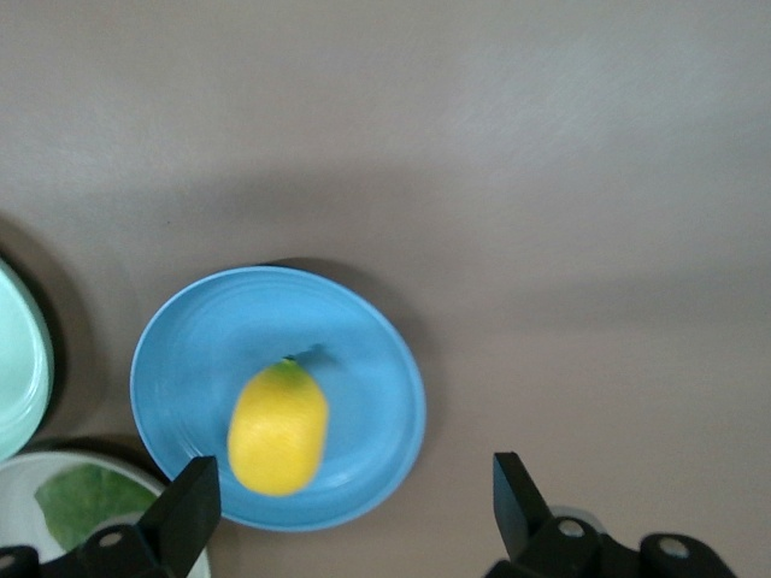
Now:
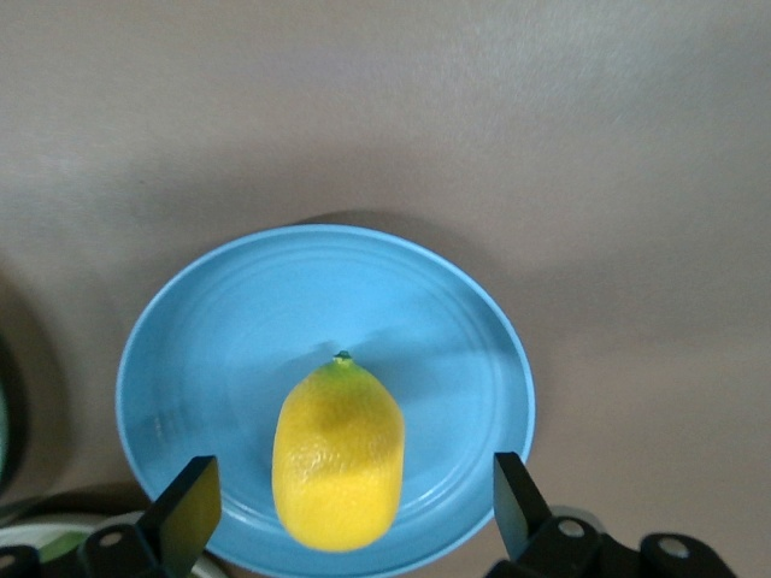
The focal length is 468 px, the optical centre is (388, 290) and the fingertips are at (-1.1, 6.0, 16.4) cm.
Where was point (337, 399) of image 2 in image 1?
[280, 388]
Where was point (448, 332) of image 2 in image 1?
[367, 351]
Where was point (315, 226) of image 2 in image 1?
[278, 268]
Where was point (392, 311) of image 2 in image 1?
[329, 330]
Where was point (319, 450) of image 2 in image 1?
[262, 421]
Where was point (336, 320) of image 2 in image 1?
[290, 332]
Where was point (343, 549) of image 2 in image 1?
[272, 493]
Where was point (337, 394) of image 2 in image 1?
[280, 385]
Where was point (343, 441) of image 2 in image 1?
[279, 418]
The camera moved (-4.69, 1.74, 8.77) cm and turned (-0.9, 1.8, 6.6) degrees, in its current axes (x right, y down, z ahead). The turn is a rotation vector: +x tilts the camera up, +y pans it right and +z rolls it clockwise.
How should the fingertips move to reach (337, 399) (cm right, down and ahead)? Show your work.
Match in image 1: (280, 388)
Lens distortion: small
Corrected for the turn = (280, 388) rotated by (0.9, -1.8, -6.6) degrees = (276, 394)
Parallax in x = 276 − 337 = -61 px
Pixels from centre = 276 − 388 = -112 px
Depth = (focal length × move right − pixels from centre × move ahead) ÷ parallax = (468 × (-4.69) − (-112) × 8.77) ÷ (-61) = (-2194.92 − (-982.24)) ÷ (-61) = -1212.68 ÷ (-61) = 19.9 cm
Right of the camera = (x − centre x) × depth ÷ focal length = (337 − 388) × 19.9 ÷ 468 = -2.2 cm
Down from the camera = (y − centre y) × depth ÷ focal length = (399 − 290) × 19.9 ÷ 468 = 4.6 cm
Offset = (right, down, depth) − fingertips = (-2.2, 4.6, 19.9) − (-1.1, 6.0, 16.4) = (-1.1, -1.4, 3.5) cm
Between the fingers? no
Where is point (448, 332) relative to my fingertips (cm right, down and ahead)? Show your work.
Match in image 1: (367, 351)
Lens distortion: small
Corrected for the turn = (367, 351) rotated by (0.9, -1.8, -6.6) degrees = (359, 347)
Parallax in x = 359 − 448 = -89 px
Pixels from centre = 359 − 388 = -29 px
Depth = (focal length × move right − pixels from centre × move ahead) ÷ parallax = (468 × (-4.69) − (-29) × 8.77) ÷ (-89) = (-2194.92 − (-254.33)) ÷ (-89) = -1940.59 ÷ (-89) = 21.8 cm
Right of the camera = (x − centre x) × depth ÷ focal length = (448 − 388) × 21.8 ÷ 468 = 2.8 cm
Down from the camera = (y − centre y) × depth ÷ focal length = (332 − 290) × 21.8 ÷ 468 = 2.0 cm
Offset = (right, down, depth) − fingertips = (2.8, 2.0, 21.8) − (-1.1, 6.0, 16.4) = (3.9, -4.0, 5.4) cm
Between the fingers? no
